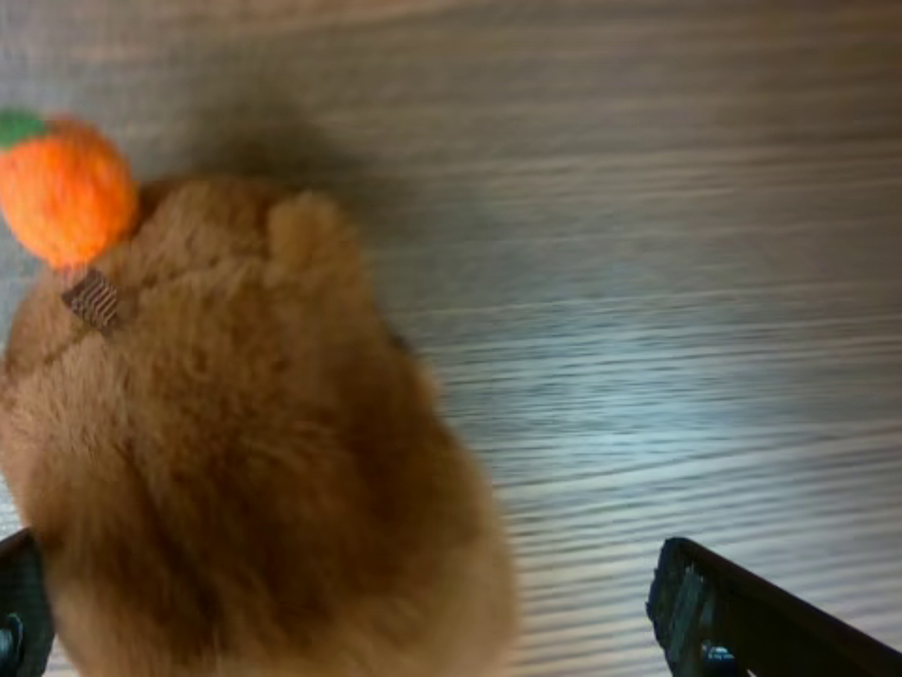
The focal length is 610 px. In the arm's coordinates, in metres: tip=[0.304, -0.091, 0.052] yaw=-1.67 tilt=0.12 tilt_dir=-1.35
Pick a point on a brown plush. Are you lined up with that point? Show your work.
Brown plush: at (245, 480)
Going straight down, the gripper lands at: (365, 560)
Offset right in the picture ≈ -0.017 m
Offset up in the picture ≈ 0.017 m
Picture right, in the arm's axes = (cos(yaw), sin(yaw)) = (cos(-1.67), sin(-1.67)) = (-0.099, -0.995)
Picture up, in the arm's axes = (-sin(yaw), cos(yaw)) = (0.995, -0.099)
Move = offset right * picture right + offset up * picture up = -0.017 * (-0.099, -0.995) + 0.017 * (0.995, -0.099) = (0.019, 0.015) m
Goal = tip + move = (0.304, -0.091) + (0.019, 0.015) = (0.323, -0.076) m
Length of the move = sqrt(0.019^2 + 0.015^2) = 0.024 m
Lined up (within 0.02 m)? 0.024 >= 0.02, so no
